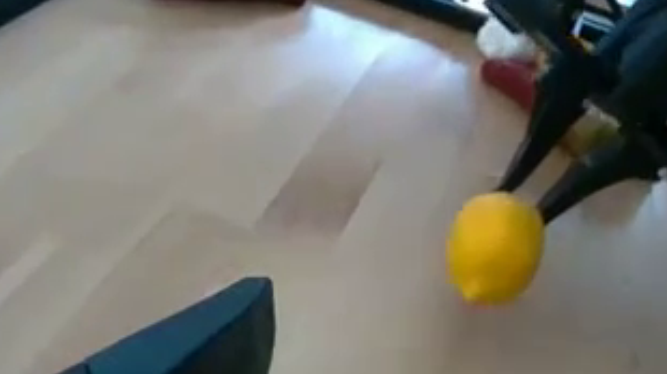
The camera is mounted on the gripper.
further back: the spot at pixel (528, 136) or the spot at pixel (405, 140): spot at pixel (405, 140)
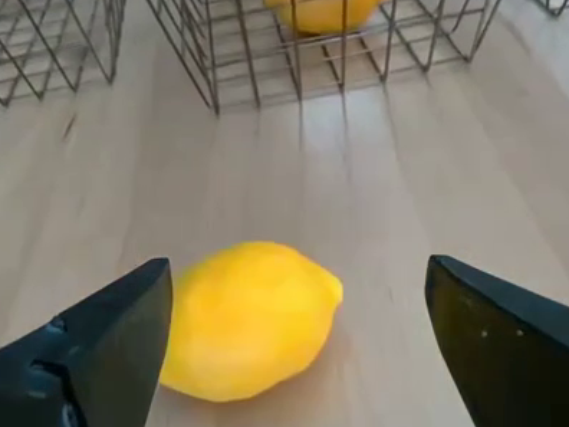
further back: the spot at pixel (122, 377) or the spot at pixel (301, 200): spot at pixel (301, 200)
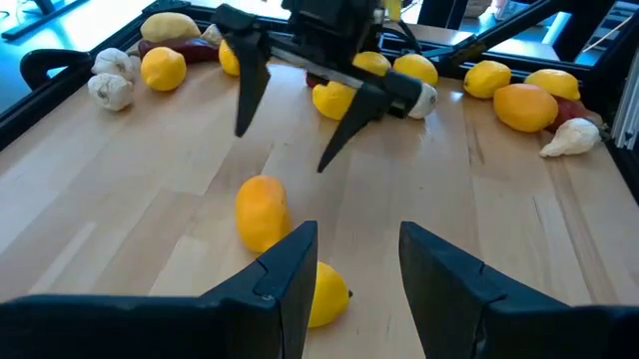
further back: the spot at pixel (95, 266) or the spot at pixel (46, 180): spot at pixel (46, 180)
